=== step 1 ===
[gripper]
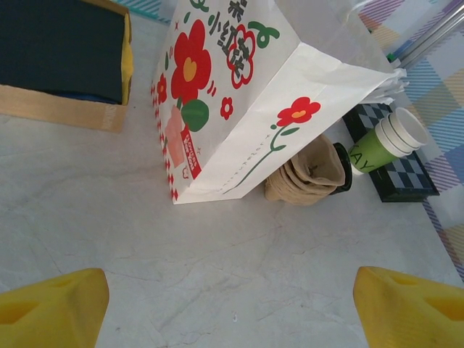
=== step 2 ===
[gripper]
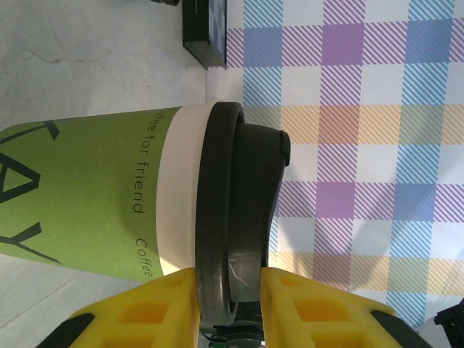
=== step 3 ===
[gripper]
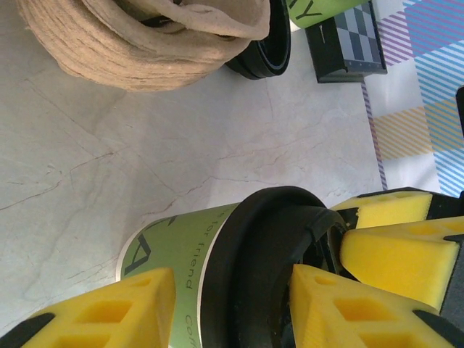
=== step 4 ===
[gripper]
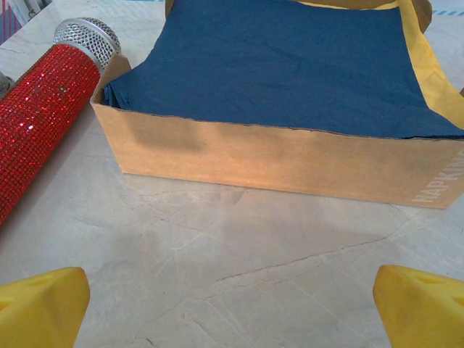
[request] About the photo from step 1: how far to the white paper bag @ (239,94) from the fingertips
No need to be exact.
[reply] Around 19 cm.
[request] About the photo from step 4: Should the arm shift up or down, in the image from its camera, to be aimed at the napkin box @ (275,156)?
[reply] Up.
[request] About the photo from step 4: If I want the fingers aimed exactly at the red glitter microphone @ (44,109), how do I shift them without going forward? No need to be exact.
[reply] Left: 11 cm, then up: 3 cm.
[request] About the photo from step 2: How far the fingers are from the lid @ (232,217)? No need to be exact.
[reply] Around 2 cm.
